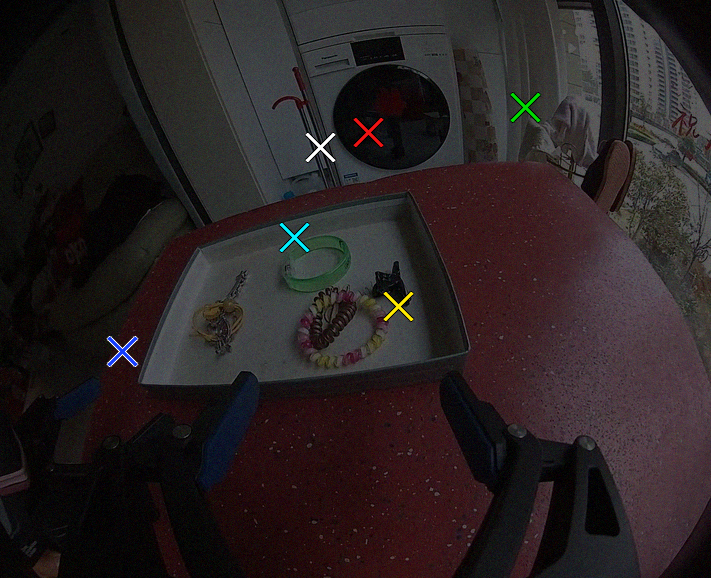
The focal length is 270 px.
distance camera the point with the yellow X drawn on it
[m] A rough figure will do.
0.23 m
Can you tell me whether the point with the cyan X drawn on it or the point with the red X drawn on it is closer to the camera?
the point with the cyan X drawn on it
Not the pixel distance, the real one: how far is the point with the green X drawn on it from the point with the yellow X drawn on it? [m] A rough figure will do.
1.11 m
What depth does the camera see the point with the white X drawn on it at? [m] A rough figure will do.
0.91 m
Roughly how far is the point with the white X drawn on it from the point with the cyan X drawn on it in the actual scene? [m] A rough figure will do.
0.77 m
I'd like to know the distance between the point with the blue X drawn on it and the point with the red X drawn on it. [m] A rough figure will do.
1.14 m
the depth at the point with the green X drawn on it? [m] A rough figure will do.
0.69 m
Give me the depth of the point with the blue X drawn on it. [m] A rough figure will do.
0.30 m
